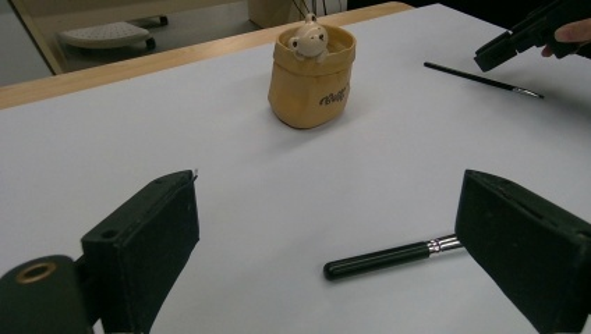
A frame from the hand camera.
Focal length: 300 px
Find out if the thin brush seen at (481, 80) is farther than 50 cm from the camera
No
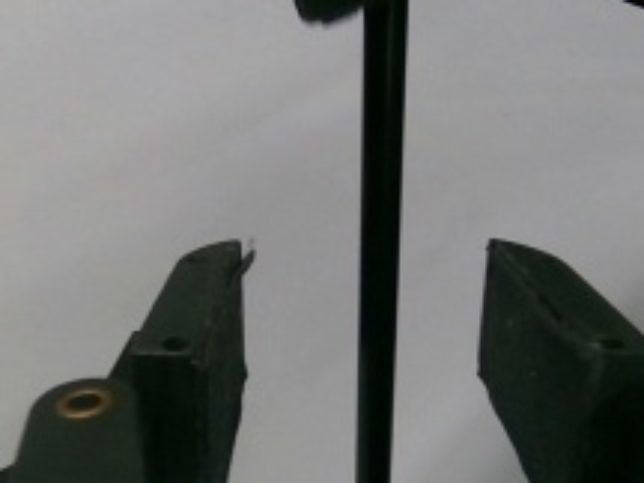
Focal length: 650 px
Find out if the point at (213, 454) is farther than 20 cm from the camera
No
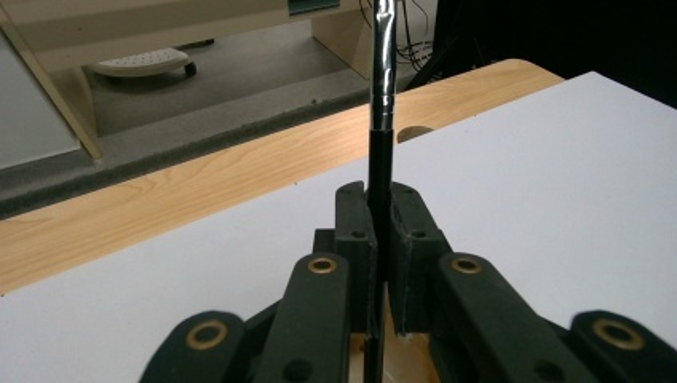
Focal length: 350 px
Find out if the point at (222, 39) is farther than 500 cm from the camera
No
